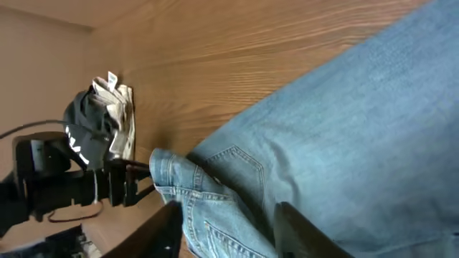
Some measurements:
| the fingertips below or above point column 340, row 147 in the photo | below |
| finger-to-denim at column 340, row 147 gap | 23.9 centimetres |
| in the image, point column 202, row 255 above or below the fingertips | below |
